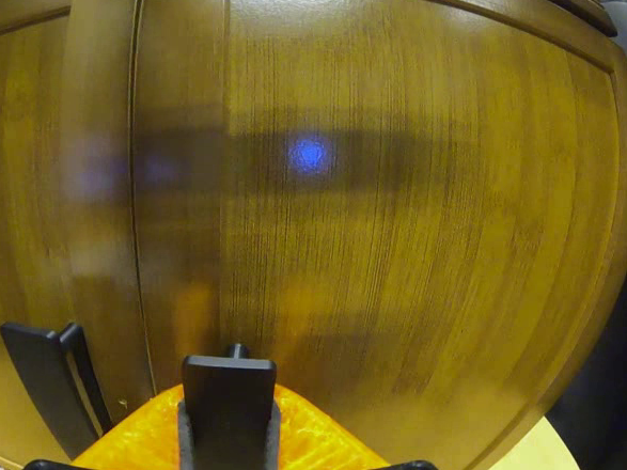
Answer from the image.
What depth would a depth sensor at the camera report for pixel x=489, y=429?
about 183 mm
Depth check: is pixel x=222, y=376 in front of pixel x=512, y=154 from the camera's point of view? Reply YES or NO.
YES
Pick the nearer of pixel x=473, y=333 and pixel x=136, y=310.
pixel x=136, y=310
